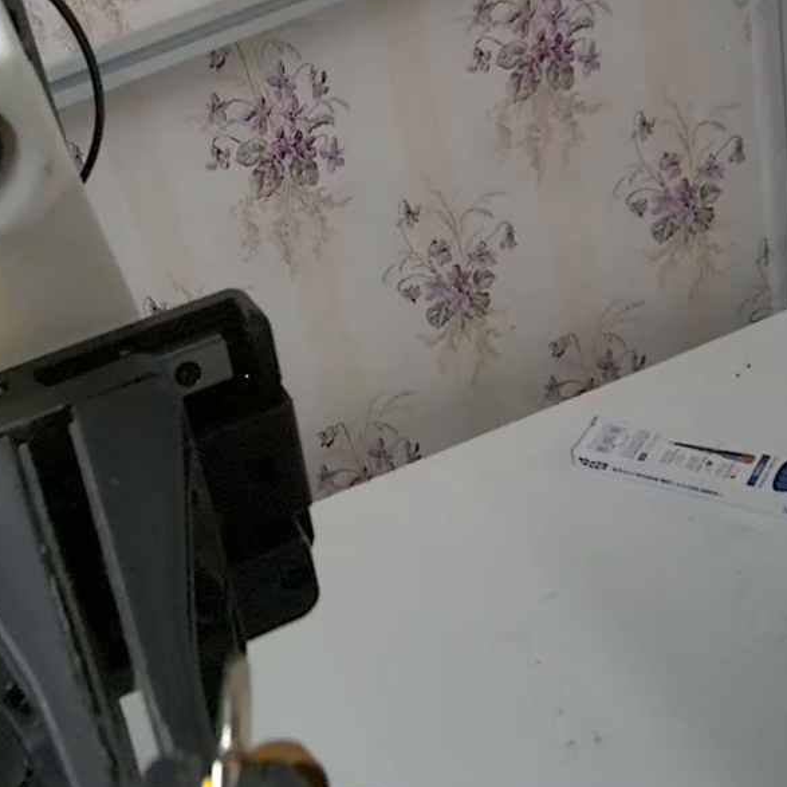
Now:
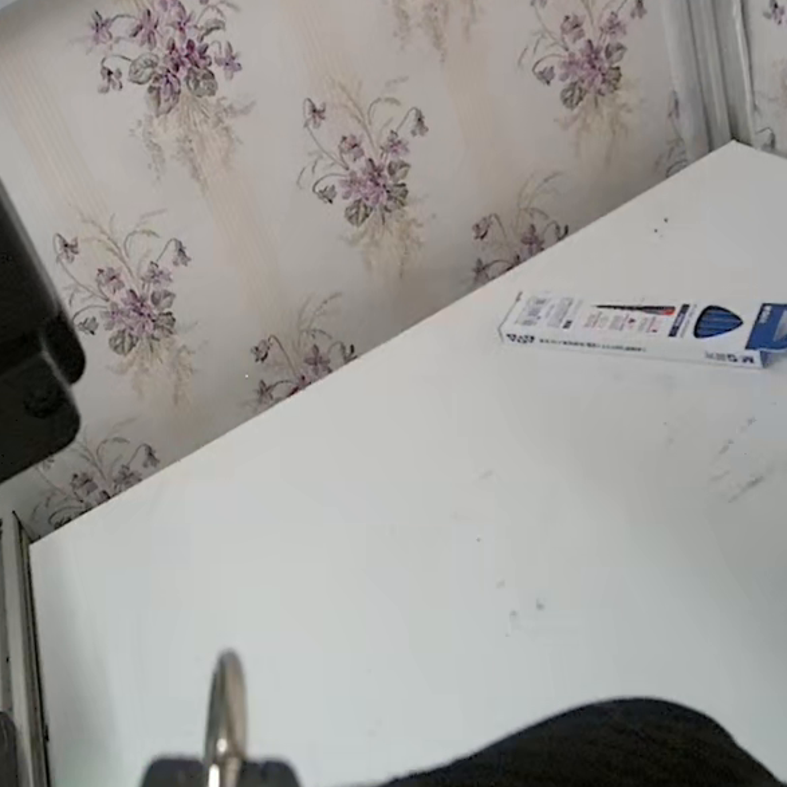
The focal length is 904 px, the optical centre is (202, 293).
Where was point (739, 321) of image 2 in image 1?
out of view
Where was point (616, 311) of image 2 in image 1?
[693, 451]
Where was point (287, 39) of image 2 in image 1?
[392, 141]
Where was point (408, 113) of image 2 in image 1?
[499, 225]
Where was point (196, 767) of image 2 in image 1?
on the gripper
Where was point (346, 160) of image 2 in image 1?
[433, 263]
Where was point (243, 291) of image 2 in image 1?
[318, 376]
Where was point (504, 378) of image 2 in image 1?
[573, 502]
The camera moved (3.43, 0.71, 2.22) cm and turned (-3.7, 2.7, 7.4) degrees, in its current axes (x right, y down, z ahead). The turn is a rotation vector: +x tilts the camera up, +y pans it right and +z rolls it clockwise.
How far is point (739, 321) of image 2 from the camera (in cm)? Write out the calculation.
Same point in image 1: out of view, so can't triangulate
Estimated depth ≈ 60.1 cm
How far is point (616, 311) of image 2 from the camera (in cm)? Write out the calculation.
Same point in image 1: (693, 451)
Lens distortion: small, but non-square pixels can throw off triangulation
Estimated depth ≈ 65.9 cm
